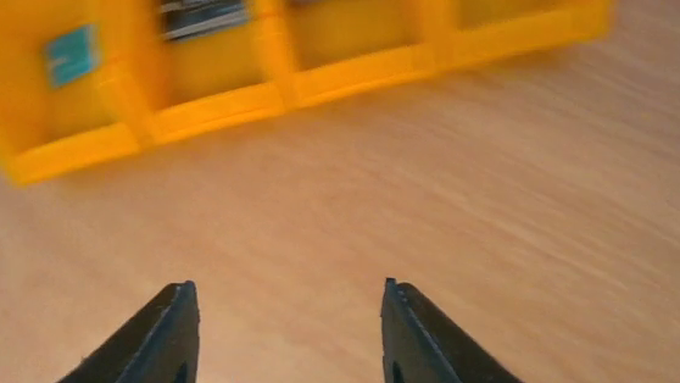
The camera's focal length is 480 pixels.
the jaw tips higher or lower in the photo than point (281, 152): lower
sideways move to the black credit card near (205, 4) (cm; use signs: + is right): -8
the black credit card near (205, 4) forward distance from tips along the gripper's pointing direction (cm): 38
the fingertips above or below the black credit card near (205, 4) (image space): below
